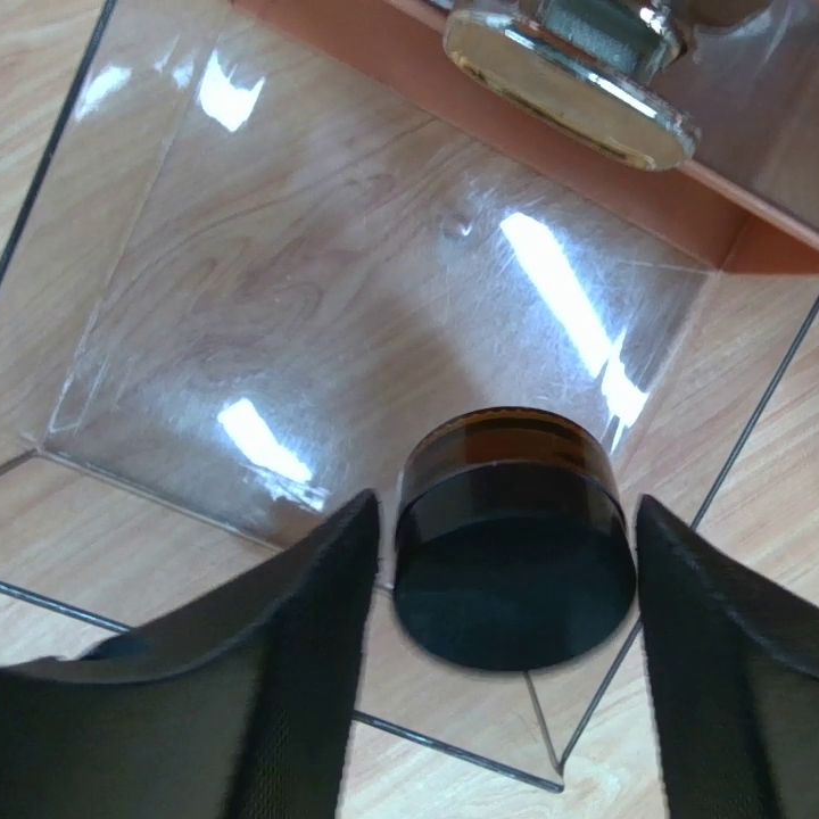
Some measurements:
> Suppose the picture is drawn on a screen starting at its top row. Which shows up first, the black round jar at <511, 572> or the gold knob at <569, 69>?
the gold knob
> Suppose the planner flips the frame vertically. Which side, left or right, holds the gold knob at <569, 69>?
right
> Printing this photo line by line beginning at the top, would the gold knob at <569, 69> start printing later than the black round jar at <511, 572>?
no
